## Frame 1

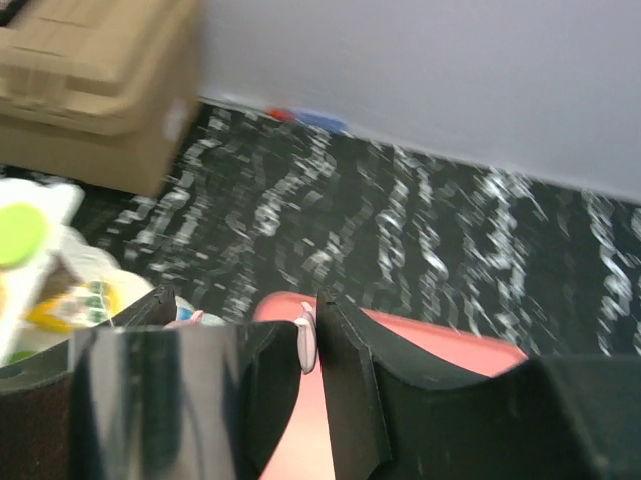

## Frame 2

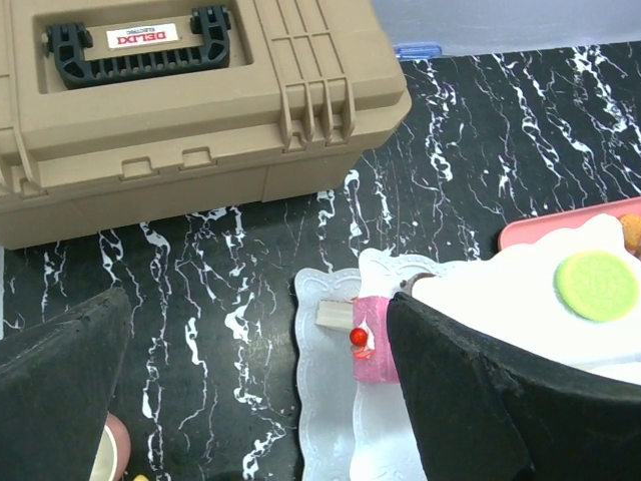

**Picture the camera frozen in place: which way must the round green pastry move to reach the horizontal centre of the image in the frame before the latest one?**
Right.

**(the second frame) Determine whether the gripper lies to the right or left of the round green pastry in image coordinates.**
Left.

